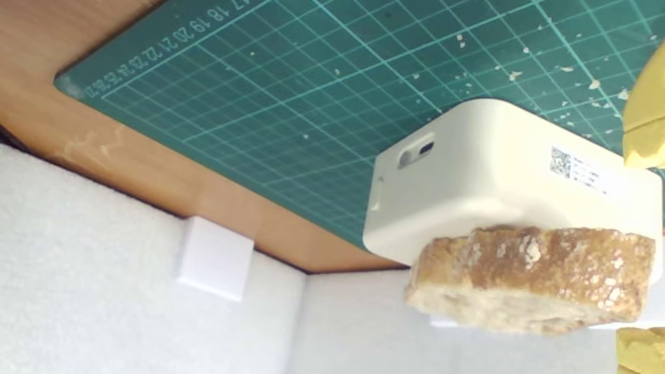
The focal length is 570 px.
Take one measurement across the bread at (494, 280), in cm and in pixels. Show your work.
True size ≈ 12.3 cm
Edge pixels: (410, 279), (648, 282)
Size in pixels = √((648 − 410)² + (282 − 279)²) = 238 px
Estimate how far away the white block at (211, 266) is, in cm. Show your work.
True size ≈ 6.8 cm
Edge pixels: (205, 290), (222, 226)
Size in pixels = √((222 − 205)² + (290 − 226)²) = 66 px
Depth = focal length × true size ÷ size in pixels = 570 × 6.8 ÷ 66 = 58.7 cm
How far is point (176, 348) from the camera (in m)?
0.556
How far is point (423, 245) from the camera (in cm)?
33.3
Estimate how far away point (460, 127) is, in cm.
29.2
